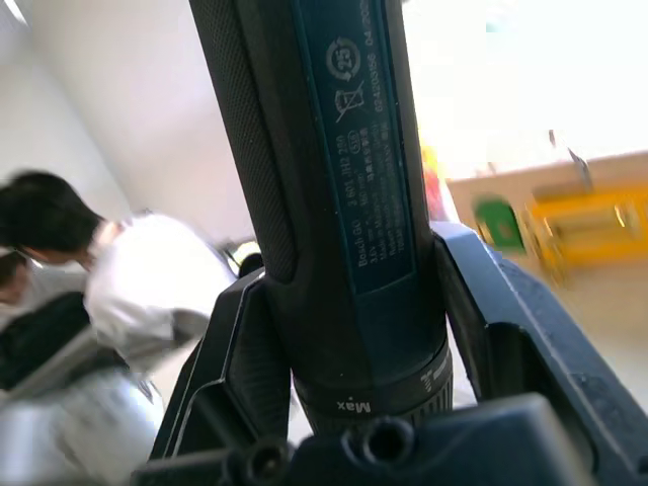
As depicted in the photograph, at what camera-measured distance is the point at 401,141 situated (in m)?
0.064

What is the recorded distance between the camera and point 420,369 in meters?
0.077

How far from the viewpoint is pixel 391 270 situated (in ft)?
0.232

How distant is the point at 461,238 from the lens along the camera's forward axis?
7.6 centimetres

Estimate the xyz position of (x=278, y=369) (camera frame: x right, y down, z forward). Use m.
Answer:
(-0.009, 0.026, 0.079)

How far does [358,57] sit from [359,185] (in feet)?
0.064

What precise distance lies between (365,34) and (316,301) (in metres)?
0.045

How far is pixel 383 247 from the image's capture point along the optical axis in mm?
69

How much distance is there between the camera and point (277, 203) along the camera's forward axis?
0.065 m

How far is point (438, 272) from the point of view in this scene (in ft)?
0.253

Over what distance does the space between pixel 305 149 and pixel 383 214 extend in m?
0.017

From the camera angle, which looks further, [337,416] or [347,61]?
[337,416]

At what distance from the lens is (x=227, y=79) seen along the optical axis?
0.061 meters

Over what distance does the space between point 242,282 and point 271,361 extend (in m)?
0.017

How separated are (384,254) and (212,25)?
4.6 centimetres

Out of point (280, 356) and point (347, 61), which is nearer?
point (347, 61)

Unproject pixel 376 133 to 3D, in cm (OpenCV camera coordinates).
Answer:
(0.8, -1.7, 6.2)

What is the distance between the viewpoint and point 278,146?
0.061 meters

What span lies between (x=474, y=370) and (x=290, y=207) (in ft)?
0.134

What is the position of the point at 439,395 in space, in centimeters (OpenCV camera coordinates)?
(2.5, 3.3, 8.4)
